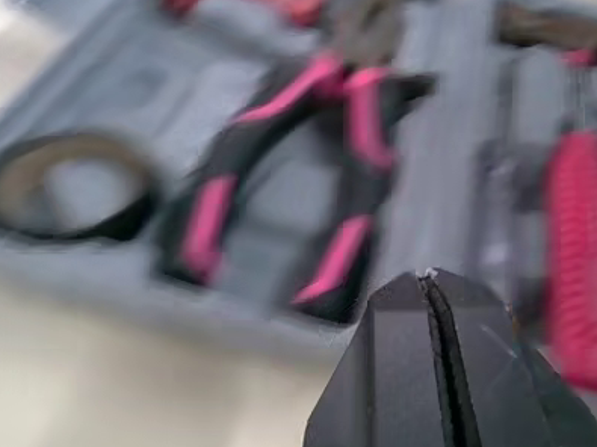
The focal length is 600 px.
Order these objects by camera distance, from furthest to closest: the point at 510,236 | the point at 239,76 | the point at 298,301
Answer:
the point at 239,76
the point at 510,236
the point at 298,301

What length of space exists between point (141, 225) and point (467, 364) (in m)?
0.115

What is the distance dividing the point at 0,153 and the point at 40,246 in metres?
0.029

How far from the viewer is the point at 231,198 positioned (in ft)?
0.544

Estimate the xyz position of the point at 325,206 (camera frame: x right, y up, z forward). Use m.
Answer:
(0.008, 0.005, 0.170)

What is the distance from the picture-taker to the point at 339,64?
206 mm

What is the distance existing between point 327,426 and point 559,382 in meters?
0.027

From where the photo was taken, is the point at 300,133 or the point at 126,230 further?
the point at 300,133

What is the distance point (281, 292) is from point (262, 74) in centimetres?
9.0

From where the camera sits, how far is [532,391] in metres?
0.062

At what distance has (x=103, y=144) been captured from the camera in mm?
173

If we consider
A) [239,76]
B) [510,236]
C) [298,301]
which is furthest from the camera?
[239,76]

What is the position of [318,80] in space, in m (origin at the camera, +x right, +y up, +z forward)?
(0.007, 0.047, 0.199)

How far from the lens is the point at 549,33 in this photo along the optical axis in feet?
0.786

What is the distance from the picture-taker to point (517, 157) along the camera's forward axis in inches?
7.68

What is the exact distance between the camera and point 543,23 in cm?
24.1

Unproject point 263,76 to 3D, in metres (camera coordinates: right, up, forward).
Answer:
(-0.011, 0.049, 0.203)

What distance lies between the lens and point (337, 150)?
0.610 ft

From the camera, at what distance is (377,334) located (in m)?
0.070

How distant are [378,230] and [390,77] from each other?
0.067m

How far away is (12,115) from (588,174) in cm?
17.3

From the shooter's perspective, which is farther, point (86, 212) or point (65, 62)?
point (65, 62)

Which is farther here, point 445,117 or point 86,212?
point 445,117
